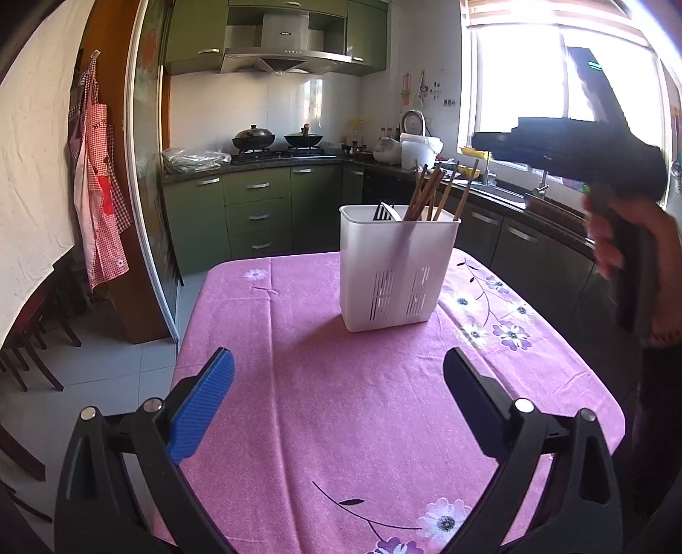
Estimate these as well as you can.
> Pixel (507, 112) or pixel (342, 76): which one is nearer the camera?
pixel (507, 112)
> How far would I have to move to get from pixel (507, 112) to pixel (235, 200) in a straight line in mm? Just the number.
1911
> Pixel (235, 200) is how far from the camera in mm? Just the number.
1590
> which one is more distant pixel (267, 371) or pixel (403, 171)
pixel (403, 171)
